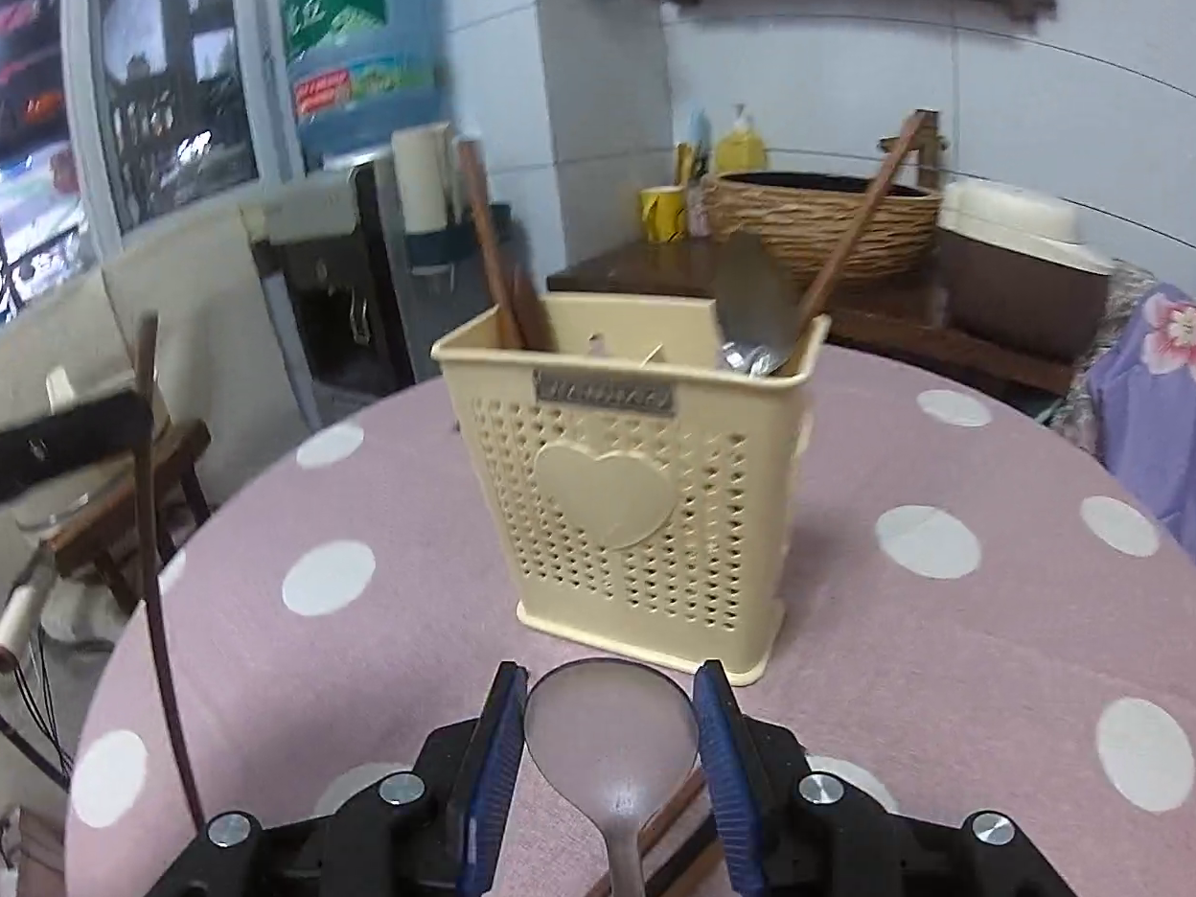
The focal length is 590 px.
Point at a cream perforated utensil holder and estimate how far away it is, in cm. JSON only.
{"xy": [637, 470], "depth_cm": 20.8}
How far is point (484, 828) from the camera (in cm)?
8.0
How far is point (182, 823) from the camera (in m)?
0.212
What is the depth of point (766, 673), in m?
0.269
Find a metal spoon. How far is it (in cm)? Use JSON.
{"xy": [610, 729], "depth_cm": 11.8}
